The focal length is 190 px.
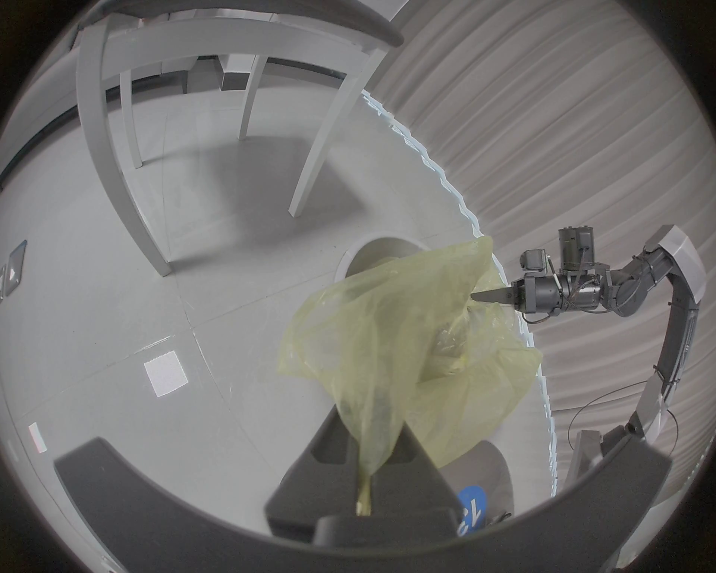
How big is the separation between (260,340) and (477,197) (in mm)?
1414

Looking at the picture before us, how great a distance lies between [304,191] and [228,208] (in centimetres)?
19.3

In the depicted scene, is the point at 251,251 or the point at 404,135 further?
the point at 404,135

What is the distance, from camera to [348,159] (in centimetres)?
70.6

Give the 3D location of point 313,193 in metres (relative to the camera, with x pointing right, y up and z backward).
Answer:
(-0.139, 0.286, -0.541)

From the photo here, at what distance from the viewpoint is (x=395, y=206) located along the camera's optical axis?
73.6cm

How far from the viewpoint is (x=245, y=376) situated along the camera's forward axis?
30.3 centimetres

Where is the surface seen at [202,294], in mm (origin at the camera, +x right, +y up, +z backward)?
(-302, -12, -309)

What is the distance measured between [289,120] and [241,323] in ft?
2.732

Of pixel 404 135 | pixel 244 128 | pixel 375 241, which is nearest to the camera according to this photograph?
pixel 375 241

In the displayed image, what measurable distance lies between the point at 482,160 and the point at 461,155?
6.29 inches

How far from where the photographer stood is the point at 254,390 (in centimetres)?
30.1

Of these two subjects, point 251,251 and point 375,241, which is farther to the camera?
point 251,251

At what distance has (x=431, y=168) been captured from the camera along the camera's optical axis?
121.7cm

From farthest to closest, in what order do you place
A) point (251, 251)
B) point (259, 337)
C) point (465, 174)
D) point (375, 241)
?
point (465, 174) > point (251, 251) > point (259, 337) > point (375, 241)

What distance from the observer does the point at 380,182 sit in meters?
0.756

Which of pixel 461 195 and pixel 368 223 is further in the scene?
pixel 461 195

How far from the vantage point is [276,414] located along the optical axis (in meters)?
0.304

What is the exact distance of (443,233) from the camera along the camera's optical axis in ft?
2.866

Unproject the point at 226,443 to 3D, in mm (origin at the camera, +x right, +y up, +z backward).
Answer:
(-233, -273, -239)

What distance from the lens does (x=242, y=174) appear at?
43.8cm

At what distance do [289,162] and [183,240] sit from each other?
15.98 inches

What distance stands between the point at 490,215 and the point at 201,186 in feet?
4.869
